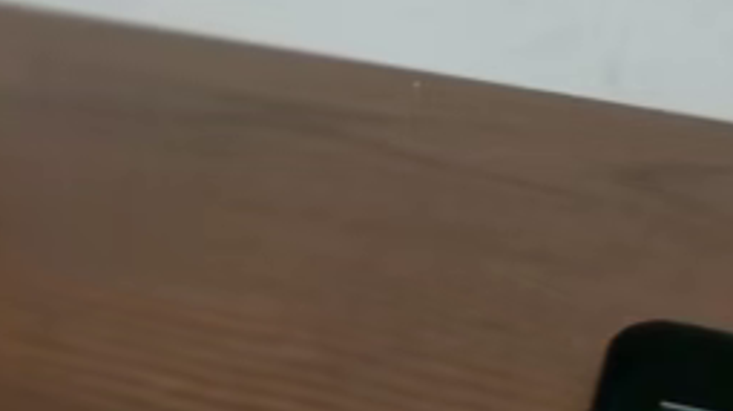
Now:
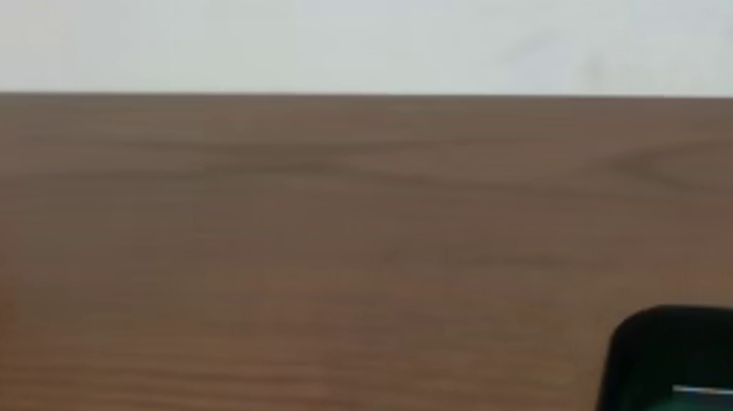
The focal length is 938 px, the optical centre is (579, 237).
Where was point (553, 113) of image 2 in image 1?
[563, 112]
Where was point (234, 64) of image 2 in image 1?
[250, 14]
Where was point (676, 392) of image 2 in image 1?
[663, 408]
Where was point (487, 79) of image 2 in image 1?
[502, 68]
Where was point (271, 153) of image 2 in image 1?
[277, 109]
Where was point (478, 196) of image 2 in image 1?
[481, 184]
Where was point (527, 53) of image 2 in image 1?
[546, 49]
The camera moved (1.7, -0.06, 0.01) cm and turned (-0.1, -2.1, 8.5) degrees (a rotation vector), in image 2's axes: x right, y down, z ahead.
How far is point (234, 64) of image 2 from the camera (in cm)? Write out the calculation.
Same point in image 1: (250, 14)
Lens distortion: small
Corrected for the turn = (250, 14) rotated by (0.1, 2.1, -8.5) degrees = (259, 63)
Shift in x = 259 - 234 = 25 px
Pixels from centre = 259 - 579 = -320 px
Depth = (focal length * move right - pixels from centre * move ahead) / shift = (938 * 1.7 - (-320) * 0.01) / 25 = (1594.6 - (-3.2)) / 25 = 1597.8 / 25 = 63.9 cm
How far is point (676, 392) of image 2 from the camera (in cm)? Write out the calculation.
Same point in image 1: (663, 408)
Lens distortion: small
Corrected for the turn = (663, 408) rotated by (0.1, 2.1, -8.5) degrees = (722, 390)
Shift in x = 722 - 676 = 46 px
Pixels from centre = 722 - 579 = 143 px
Depth = (focal length * move right - pixels from centre * move ahead) / shift = (938 * 1.7 - 143 * 0.01) / 46 = (1594.6 - 1.43) / 46 = 1593.17 / 46 = 34.6 cm
